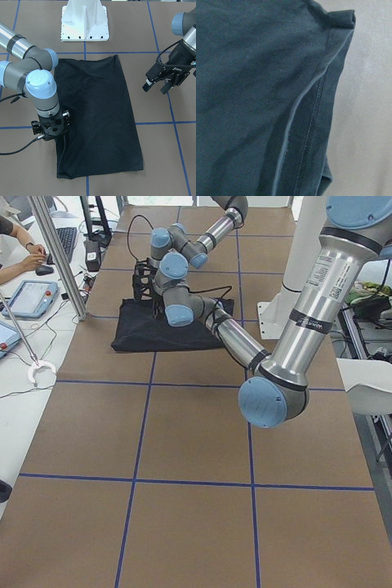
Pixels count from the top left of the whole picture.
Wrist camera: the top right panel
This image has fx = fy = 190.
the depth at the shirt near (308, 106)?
Somewhere near 18.5 centimeters.
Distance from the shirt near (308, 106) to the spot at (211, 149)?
It comes to 9.7 centimeters.
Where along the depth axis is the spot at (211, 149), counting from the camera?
17.1 centimeters, roughly.
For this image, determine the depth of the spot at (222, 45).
Close to 18.7 centimeters.
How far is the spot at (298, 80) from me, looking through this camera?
Looks like 18.7 centimeters.
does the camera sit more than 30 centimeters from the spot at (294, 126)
no
